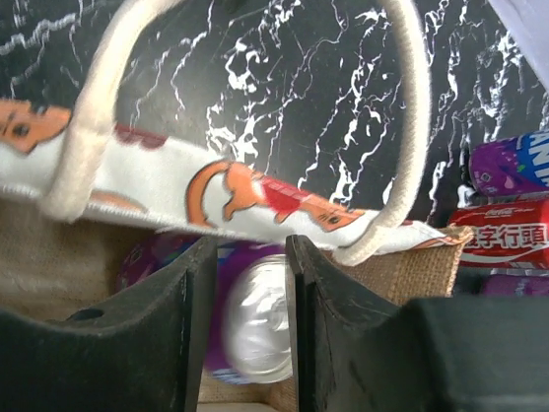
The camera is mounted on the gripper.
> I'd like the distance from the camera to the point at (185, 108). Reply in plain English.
From the viewpoint of this photo, the point at (185, 108) is 27 centimeters away.
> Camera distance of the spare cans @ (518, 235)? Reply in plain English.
The spare cans @ (518, 235) lies at roughly 35 centimeters from the camera.
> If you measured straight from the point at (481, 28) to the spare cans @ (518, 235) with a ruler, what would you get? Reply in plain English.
In the real scene, the point at (481, 28) and the spare cans @ (518, 235) are separated by 31 centimeters, point to point.
